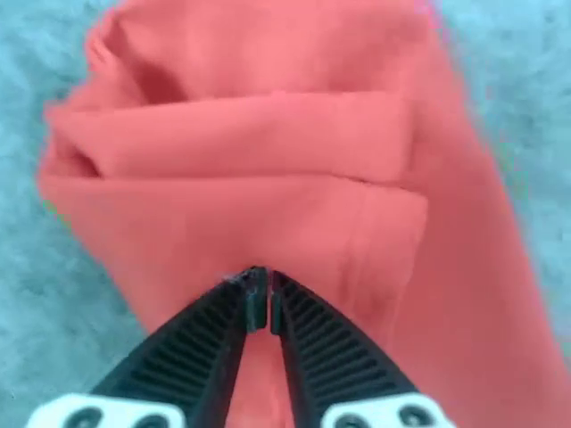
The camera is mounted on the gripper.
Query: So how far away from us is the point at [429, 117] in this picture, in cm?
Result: Around 12.9 centimetres.
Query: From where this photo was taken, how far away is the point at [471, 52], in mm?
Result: It's about 124 millimetres away.
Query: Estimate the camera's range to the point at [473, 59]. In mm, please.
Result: Around 125 millimetres.
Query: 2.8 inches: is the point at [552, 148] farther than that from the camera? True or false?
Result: True
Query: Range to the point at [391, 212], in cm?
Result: Roughly 13.8 centimetres.
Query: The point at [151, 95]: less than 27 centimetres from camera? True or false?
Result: True
